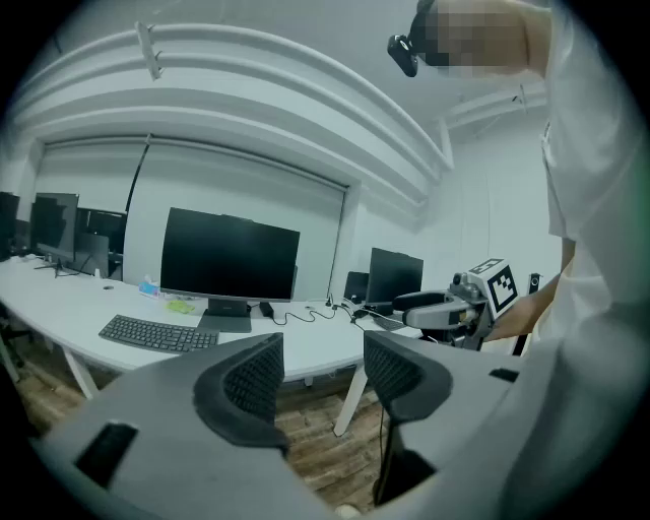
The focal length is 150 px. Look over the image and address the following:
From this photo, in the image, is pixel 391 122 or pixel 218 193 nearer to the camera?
pixel 218 193

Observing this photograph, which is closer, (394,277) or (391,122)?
(394,277)

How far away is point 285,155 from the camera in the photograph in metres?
1.01

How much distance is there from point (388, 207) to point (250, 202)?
1293 mm

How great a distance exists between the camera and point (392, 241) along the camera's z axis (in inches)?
60.96

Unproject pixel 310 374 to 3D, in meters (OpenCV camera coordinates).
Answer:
(-0.053, 0.375, 0.428)

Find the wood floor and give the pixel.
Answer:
[325, 448]

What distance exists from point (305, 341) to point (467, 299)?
56.4 cm

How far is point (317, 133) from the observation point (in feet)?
3.17

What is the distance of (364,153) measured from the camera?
1.14 m

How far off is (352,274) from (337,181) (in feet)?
2.82

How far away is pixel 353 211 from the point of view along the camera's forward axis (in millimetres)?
1296

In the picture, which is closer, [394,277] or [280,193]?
[394,277]

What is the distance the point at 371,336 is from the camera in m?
0.08

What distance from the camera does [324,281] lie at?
1.41 metres

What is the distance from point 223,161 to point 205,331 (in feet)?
3.73

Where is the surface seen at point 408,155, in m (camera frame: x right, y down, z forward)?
(0.676, -0.853, 1.032)

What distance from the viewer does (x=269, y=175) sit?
107.8 centimetres
